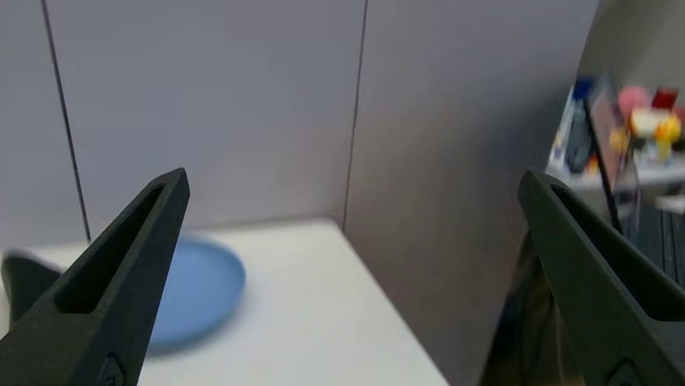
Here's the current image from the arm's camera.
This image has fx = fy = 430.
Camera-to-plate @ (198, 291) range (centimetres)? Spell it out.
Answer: Fifty-four centimetres
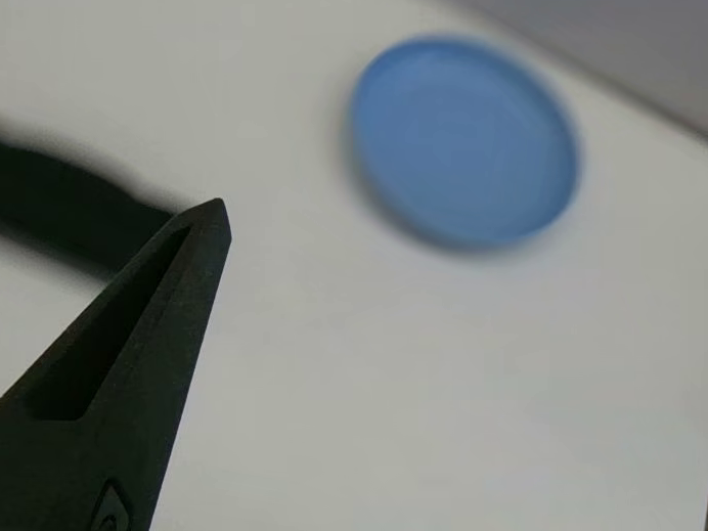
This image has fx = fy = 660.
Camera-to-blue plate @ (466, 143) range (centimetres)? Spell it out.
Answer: Fifty-five centimetres
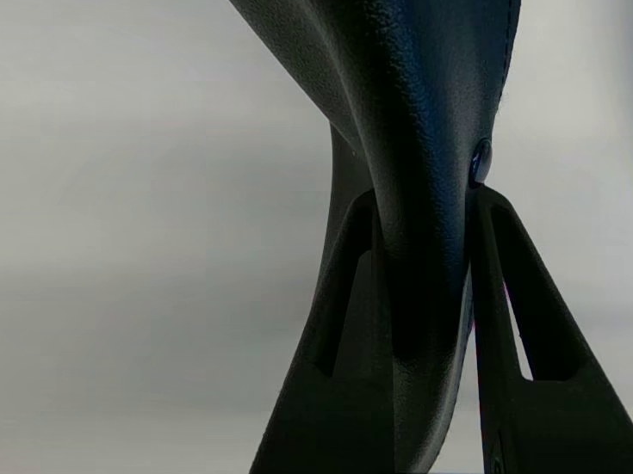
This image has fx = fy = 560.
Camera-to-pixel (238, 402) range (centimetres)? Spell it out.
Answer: Twenty-three centimetres
